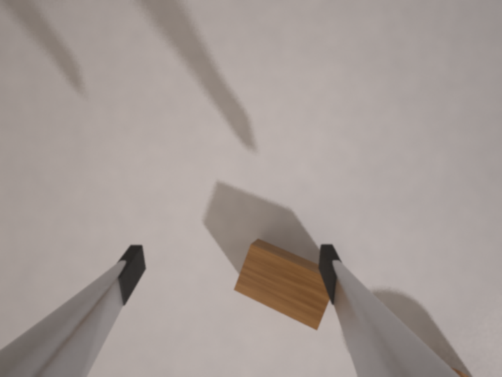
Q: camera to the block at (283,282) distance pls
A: 16 cm
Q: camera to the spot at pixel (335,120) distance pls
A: 18 cm
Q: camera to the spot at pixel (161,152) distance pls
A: 21 cm
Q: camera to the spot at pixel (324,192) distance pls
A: 18 cm
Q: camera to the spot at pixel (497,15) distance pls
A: 16 cm
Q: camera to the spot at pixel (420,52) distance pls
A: 17 cm
